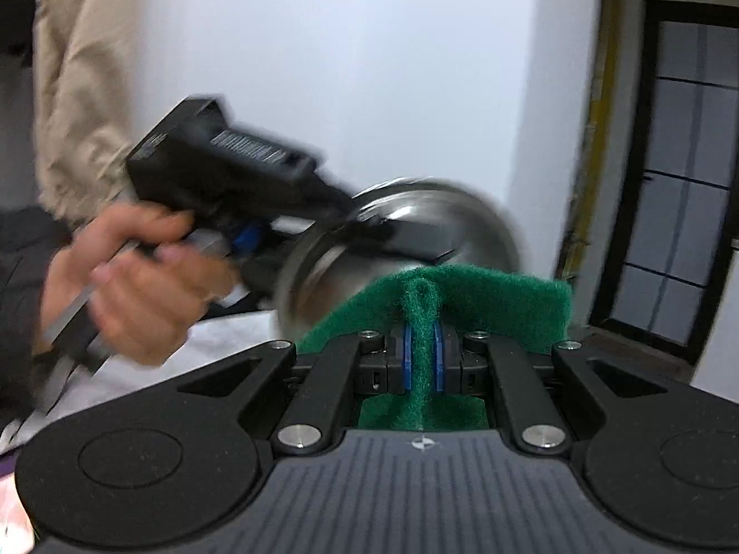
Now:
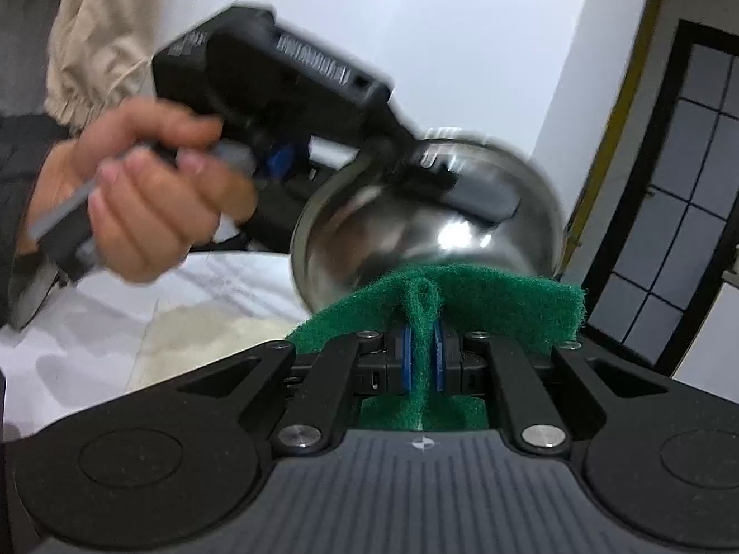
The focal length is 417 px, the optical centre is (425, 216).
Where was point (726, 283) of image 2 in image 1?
[737, 250]
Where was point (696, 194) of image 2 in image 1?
[693, 170]
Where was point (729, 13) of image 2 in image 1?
out of view
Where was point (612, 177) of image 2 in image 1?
[608, 170]
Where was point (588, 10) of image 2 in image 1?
[538, 16]
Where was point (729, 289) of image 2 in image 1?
out of view
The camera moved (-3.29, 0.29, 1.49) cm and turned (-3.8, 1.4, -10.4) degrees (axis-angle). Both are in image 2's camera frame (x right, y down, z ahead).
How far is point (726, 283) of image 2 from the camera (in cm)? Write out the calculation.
Same point in image 1: (737, 250)
Lens distortion: too large to triangulate
Depth ≈ 126.2 cm
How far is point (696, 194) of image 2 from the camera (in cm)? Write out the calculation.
Same point in image 1: (693, 170)
Lens distortion: too large to triangulate
Depth ≈ 180.3 cm
